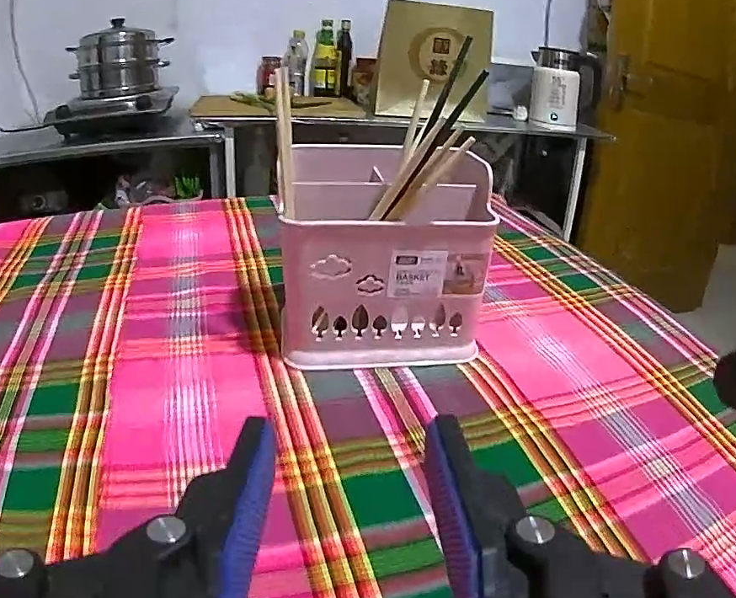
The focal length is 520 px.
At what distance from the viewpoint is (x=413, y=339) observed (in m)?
0.365

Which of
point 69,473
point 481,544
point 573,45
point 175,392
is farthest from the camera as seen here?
point 573,45

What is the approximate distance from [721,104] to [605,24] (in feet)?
1.754

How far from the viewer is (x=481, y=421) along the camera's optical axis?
12.54 inches

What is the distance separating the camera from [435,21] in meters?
1.132

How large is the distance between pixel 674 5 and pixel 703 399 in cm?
158.8

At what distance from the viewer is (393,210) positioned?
1.041ft

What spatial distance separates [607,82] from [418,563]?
5.088 feet

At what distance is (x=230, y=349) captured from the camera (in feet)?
1.225

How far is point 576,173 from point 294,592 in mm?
1466

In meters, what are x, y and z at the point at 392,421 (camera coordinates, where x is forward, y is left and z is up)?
(0.316, -0.016, -0.076)

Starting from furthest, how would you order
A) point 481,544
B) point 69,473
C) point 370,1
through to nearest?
1. point 370,1
2. point 69,473
3. point 481,544

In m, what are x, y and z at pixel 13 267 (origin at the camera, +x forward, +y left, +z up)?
(0.463, 0.380, 0.034)

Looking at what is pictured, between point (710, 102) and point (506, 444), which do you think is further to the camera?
point (710, 102)

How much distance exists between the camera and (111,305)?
1.347 feet

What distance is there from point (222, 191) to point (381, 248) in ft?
3.275

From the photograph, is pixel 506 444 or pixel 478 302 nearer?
pixel 506 444

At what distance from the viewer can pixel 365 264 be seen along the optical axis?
330 mm

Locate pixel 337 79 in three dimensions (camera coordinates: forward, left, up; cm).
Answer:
(152.0, 9.2, 68.6)

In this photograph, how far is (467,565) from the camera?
0.236 ft

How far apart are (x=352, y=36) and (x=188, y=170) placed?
722 millimetres

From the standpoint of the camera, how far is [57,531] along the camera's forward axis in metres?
0.212

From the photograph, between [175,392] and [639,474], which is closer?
[639,474]
